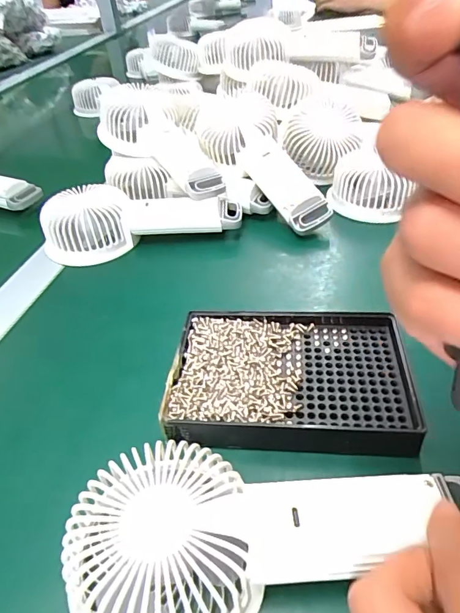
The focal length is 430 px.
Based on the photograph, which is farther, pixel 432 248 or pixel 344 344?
pixel 344 344

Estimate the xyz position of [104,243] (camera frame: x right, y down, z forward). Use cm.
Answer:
(-11.0, -5.6, 38.1)

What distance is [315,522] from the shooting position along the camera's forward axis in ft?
0.600

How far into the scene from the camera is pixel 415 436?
0.715ft

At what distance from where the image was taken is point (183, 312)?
331 millimetres

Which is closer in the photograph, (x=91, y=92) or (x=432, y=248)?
(x=432, y=248)

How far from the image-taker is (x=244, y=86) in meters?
0.527

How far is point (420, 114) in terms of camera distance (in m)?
0.112

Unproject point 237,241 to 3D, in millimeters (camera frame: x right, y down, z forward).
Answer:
(6, -59, 398)

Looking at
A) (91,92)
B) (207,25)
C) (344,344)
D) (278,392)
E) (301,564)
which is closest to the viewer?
(301,564)

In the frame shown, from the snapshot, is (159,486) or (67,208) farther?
(67,208)

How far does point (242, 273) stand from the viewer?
36.4cm

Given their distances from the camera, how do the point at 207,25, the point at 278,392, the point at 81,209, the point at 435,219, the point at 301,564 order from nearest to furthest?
1. the point at 435,219
2. the point at 301,564
3. the point at 278,392
4. the point at 81,209
5. the point at 207,25

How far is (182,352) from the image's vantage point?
271mm

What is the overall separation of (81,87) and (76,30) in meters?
0.579

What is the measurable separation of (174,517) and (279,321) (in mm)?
149

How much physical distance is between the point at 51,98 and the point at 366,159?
3.112ft

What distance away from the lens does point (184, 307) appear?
0.335 metres

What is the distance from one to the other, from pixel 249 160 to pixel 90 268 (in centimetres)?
17.8

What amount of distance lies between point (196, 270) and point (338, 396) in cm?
17.3

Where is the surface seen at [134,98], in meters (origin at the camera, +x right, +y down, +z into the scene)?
(-0.097, -0.210, 0.438)

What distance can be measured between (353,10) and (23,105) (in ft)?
2.777

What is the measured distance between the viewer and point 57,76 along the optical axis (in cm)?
104.6
